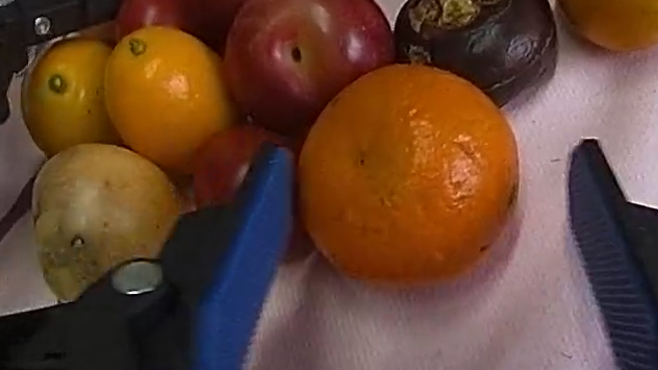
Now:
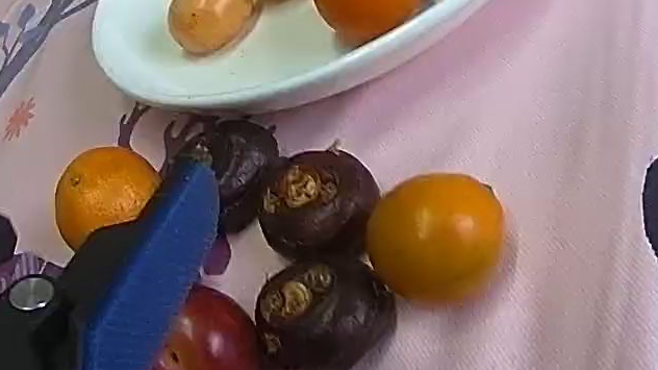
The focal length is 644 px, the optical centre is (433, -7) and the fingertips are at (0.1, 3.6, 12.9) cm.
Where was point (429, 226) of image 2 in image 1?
out of view
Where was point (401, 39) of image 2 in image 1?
out of view
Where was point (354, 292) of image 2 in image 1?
[529, 12]
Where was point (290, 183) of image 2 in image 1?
out of view
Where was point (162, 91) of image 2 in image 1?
out of view
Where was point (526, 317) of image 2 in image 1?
out of view
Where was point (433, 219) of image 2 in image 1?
out of view
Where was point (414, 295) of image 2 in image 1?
[594, 29]
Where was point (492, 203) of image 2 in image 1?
out of view
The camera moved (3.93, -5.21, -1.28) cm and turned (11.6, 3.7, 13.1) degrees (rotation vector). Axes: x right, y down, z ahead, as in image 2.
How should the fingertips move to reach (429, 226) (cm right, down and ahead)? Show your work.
Match in image 1: out of view, so can't triangulate
Depth by eye: about 16.0 cm
Right of the camera: about -0.1 cm
Down from the camera: about 6.1 cm
From the fingertips = (right, down, depth) - fingertips = (-0.1, 6.1, 16.0) - (0.1, 3.6, 12.9) = (-0.2, 2.5, 3.1) cm
Between the fingers? no
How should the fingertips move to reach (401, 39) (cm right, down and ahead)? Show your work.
Match in image 1: out of view, so can't triangulate
Depth by eye: about 21.7 cm
Right of the camera = (x - centre x) * depth / focal length = (401 - 433) * 21.7 / 644 = -1.1 cm
Down from the camera = (y - centre y) * depth / focal length = (39 - (-7)) * 21.7 / 644 = 1.5 cm
From the fingertips = (right, down, depth) - fingertips = (-1.1, 1.5, 21.7) - (0.1, 3.6, 12.9) = (-1.2, -2.1, 8.8) cm
Between the fingers? no
